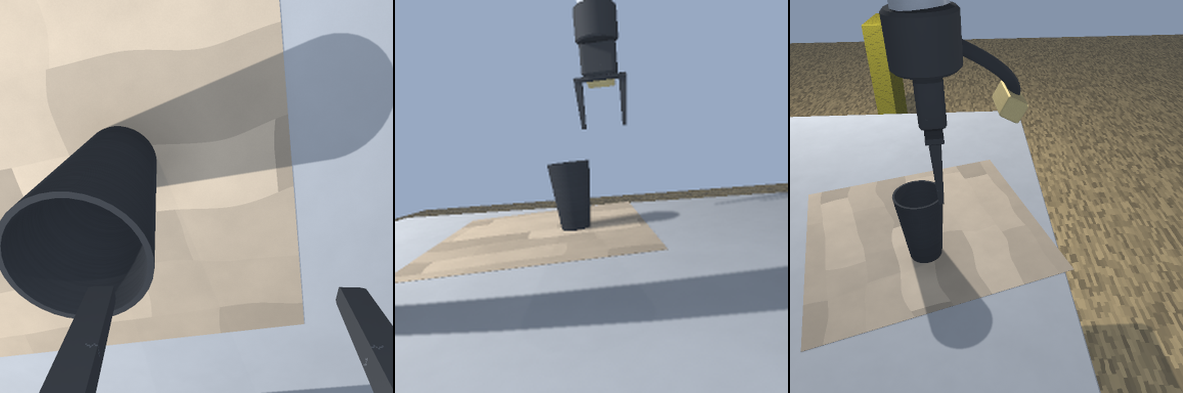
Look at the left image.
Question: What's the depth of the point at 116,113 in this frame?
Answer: about 24.8 cm

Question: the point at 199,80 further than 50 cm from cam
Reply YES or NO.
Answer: NO

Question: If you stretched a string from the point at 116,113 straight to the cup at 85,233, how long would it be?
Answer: about 7.9 cm

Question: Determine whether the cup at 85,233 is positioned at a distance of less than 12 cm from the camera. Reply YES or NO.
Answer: NO

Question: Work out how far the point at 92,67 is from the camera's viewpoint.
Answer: about 23.4 cm

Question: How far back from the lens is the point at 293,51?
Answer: about 22.9 cm

